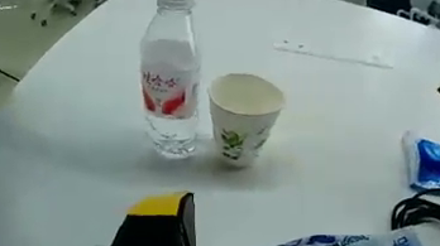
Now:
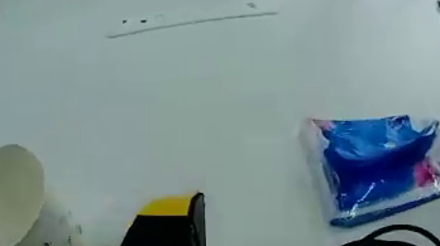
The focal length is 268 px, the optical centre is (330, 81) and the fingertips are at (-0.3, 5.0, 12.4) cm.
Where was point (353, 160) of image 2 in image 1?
[431, 157]
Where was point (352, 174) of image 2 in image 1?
[429, 165]
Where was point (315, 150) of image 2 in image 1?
[409, 147]
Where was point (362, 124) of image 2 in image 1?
out of view
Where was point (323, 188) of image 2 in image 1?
[411, 167]
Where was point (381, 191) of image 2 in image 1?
out of view
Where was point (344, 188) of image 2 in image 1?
[423, 171]
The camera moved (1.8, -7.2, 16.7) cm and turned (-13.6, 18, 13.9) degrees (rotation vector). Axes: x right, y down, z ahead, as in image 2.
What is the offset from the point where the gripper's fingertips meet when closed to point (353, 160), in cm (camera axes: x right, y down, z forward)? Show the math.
Match in image 1: (431, 157)
Lens distortion: large, but it has little effect on this depth
Corrected for the turn = (431, 157) rotated by (13.6, -18, -13.9) degrees = (348, 75)
Disparity in y = 75 - 160 = -85 px
Pixels from centre = 75 - 81 = -6 px
Depth = (focal length * move down - pixels from centre * move ahead) / disparity = (268 * (-7.2) - (-6) * 16.7) / (-85) = (-1929.6 - (-100.2)) / (-85) = -1829.4 / (-85) = 21.5 cm
Right of the camera: about 1.9 cm
Down from the camera: about 6.6 cm
From the fingertips = (right, down, depth) - fingertips = (1.9, 6.6, 21.5) - (-0.3, 5.0, 12.4) = (2.2, 1.6, 9.1) cm
Between the fingers? no
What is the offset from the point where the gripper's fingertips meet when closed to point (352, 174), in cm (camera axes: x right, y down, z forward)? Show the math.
Match in image 1: (429, 165)
Lens distortion: large, but it has little effect on this depth
Corrected for the turn = (429, 165) rotated by (13.6, -18, -13.9) degrees = (347, 82)
Disparity in y = 82 - 174 = -92 px
Pixels from centre = 82 - 81 = 1 px
Depth = (focal length * move down - pixels from centre * move ahead) / disparity = (268 * (-7.2) - 1 * 16.7) / (-92) = (-1929.6 - 16.7) / (-92) = -1946.3 / (-92) = 21.2 cm
Right of the camera: about 1.8 cm
Down from the camera: about 7.7 cm
From the fingertips = (right, down, depth) - fingertips = (1.8, 7.7, 21.2) - (-0.3, 5.0, 12.4) = (2.1, 2.7, 8.8) cm
Between the fingers? no
